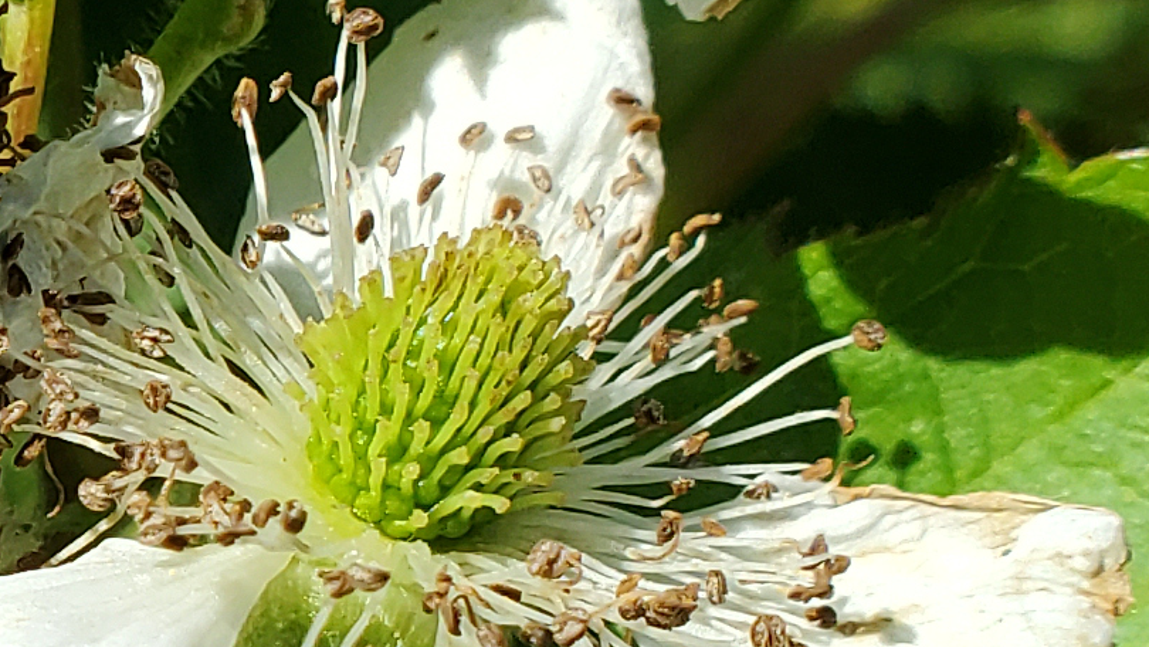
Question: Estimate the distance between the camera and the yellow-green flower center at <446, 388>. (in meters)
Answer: ~0.097 m

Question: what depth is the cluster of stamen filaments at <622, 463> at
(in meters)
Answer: ~0.100 m

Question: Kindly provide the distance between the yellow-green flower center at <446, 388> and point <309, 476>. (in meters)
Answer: ~0.005 m

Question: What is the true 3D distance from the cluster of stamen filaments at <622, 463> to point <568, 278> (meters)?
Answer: ~0.005 m

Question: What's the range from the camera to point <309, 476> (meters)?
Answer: ~0.100 m

